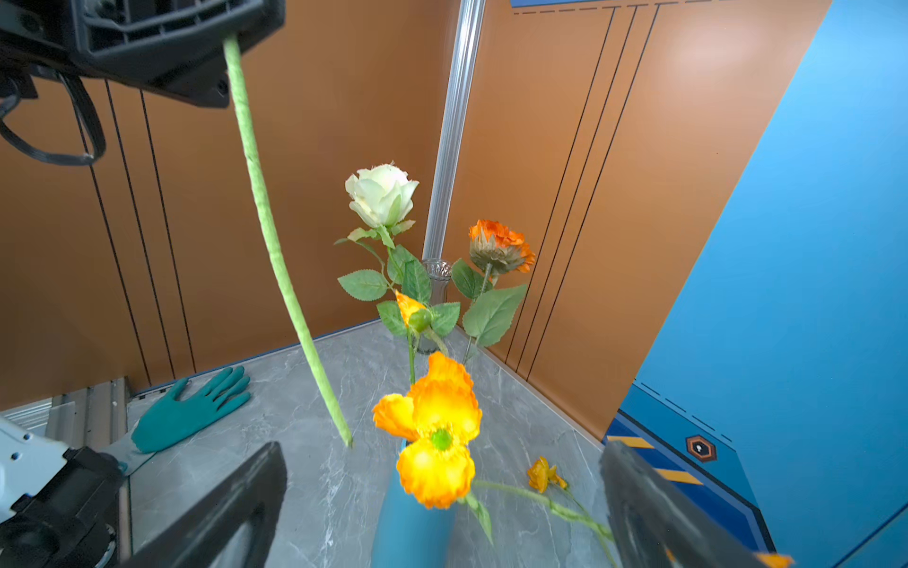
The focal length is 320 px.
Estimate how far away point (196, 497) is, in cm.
46.3
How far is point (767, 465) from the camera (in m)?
0.51
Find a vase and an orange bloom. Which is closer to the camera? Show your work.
Vase: at (414, 529), depth ≈ 34.4 cm
Orange bloom: at (499, 247), depth ≈ 39.4 cm
Compare the depths: 34.4 < 39.4
Closer: vase
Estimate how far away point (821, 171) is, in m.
0.42
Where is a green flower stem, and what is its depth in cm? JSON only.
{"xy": [231, 48], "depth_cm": 13.9}
